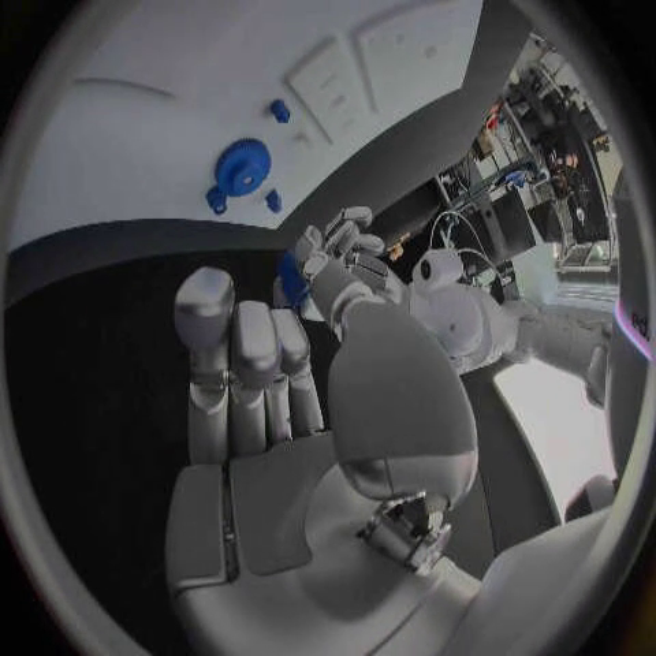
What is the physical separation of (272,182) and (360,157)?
155mm

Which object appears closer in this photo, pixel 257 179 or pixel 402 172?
pixel 257 179

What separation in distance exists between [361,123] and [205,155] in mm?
185

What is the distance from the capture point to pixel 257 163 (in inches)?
5.91

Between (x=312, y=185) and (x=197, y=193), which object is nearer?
(x=197, y=193)

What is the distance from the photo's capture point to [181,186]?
12.7 cm

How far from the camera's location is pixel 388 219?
1223mm

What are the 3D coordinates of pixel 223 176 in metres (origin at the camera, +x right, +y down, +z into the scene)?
(-0.097, -0.118, 0.143)

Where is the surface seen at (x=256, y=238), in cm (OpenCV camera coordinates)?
(-12.8, -13.7, 32.7)

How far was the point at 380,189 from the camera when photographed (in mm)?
414

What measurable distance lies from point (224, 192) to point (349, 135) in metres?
0.167

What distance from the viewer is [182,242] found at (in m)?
0.201

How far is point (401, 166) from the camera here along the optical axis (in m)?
0.339

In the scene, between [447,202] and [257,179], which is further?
[447,202]

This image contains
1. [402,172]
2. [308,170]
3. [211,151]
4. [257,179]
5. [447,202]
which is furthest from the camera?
[447,202]

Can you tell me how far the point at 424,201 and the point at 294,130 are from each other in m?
1.268

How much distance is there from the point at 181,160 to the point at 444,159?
602 millimetres

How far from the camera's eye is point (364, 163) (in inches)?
10.94

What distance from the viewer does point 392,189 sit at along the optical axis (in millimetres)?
446

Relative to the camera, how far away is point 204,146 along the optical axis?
111mm

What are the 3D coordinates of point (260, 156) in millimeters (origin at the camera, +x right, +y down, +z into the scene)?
(-62, -136, 147)

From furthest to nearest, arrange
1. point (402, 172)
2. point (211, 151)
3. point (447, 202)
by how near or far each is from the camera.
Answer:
point (447, 202)
point (402, 172)
point (211, 151)

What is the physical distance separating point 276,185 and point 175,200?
0.132 meters
